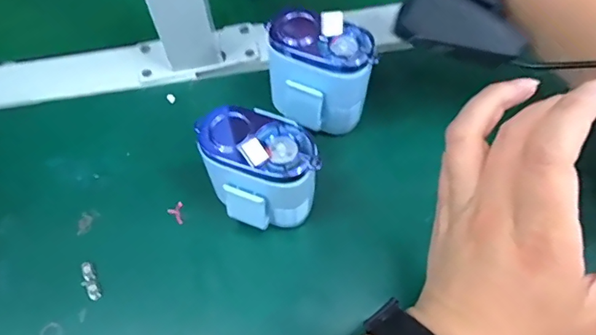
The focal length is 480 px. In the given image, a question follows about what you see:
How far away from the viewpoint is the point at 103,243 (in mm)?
324

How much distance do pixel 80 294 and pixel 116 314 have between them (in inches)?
1.09

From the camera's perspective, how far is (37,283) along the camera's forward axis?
311 mm

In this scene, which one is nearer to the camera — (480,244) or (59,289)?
(480,244)

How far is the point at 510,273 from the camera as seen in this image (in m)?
0.213

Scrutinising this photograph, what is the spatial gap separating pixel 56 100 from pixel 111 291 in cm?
16.6

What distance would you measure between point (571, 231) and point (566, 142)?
0.037m

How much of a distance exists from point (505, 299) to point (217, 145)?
0.160 metres

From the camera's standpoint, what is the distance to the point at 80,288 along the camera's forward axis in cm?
30.9

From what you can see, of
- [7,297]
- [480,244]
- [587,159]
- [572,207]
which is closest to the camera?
[572,207]

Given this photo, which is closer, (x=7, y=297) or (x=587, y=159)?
(x=7, y=297)

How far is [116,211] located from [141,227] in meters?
0.024

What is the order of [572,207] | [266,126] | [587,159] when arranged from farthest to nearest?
[587,159] > [266,126] > [572,207]

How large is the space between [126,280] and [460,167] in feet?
0.726

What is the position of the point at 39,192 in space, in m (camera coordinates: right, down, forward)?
(-0.189, 0.019, 0.337)

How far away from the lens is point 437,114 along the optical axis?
364 mm

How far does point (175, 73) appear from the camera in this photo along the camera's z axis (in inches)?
15.04

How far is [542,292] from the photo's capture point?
20.9cm

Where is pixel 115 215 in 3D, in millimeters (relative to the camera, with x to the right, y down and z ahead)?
(-131, 34, 333)

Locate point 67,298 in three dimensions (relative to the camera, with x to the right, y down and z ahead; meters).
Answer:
(-0.153, 0.086, 0.306)

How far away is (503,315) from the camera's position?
0.709 ft

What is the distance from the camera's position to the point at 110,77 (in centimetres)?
38.0

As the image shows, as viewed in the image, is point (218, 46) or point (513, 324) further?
point (218, 46)
